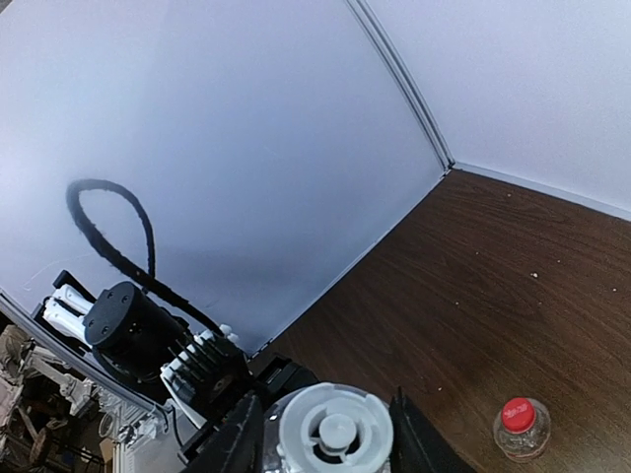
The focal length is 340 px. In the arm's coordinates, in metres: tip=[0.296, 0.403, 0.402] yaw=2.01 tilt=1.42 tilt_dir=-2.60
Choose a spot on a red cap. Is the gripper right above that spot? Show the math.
Red cap: at (518, 413)
Going straight down, the gripper lands at: (325, 413)
Gap right in the image ≈ 0.053 m
Gap up in the image ≈ 0.054 m
Image right, in the arm's axes = (cos(yaw), sin(yaw)) = (cos(2.01), sin(2.01)) = (-0.425, 0.905)
Image up, in the arm's axes = (-sin(yaw), cos(yaw)) = (-0.905, -0.425)
Move = gap right × image right + gap up × image up = 0.053 × (-0.425, 0.905) + 0.054 × (-0.905, -0.425) = (-0.071, 0.025) m
Goal = tip + move = (0.296, 0.403) + (-0.071, 0.025) = (0.225, 0.428) m
Distance to move = √((-0.071)² + 0.025²) = 0.075 m
Lined up (within 0.02 m)? 0.075 ≥ 0.02, so no
